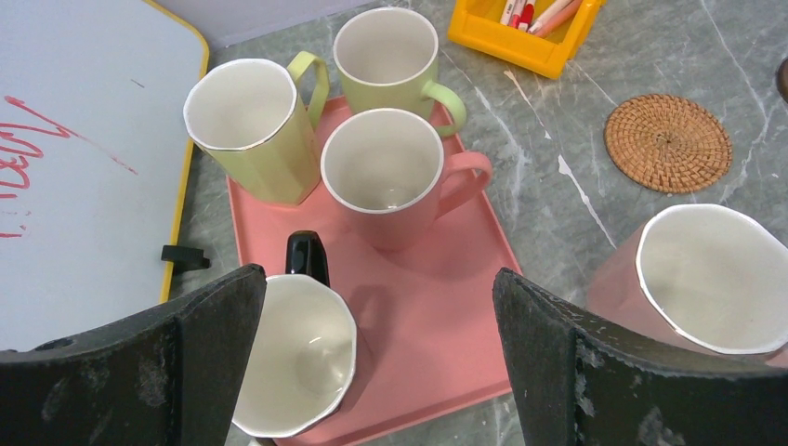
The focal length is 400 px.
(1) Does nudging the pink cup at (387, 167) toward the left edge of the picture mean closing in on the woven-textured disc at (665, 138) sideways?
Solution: no
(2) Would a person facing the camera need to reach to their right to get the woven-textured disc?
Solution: no
